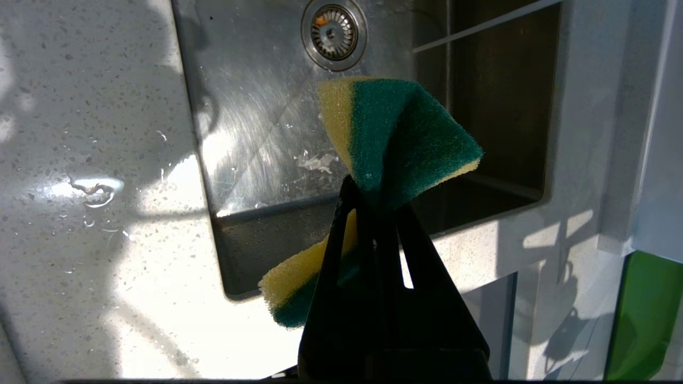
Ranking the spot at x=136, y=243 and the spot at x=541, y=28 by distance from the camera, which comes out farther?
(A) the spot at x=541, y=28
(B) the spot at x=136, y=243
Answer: (A) the spot at x=541, y=28
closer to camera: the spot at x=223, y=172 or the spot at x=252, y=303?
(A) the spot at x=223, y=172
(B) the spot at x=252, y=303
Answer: (B) the spot at x=252, y=303
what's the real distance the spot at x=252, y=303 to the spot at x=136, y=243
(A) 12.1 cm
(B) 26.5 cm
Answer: (A) 12.1 cm
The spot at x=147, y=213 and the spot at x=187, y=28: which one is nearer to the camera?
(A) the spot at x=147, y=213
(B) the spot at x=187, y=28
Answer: (A) the spot at x=147, y=213
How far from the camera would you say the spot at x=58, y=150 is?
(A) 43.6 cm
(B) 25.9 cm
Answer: (B) 25.9 cm
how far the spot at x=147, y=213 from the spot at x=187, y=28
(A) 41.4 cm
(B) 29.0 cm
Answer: (B) 29.0 cm
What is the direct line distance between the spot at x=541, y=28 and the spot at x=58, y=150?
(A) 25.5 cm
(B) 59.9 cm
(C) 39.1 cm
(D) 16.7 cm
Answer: (B) 59.9 cm
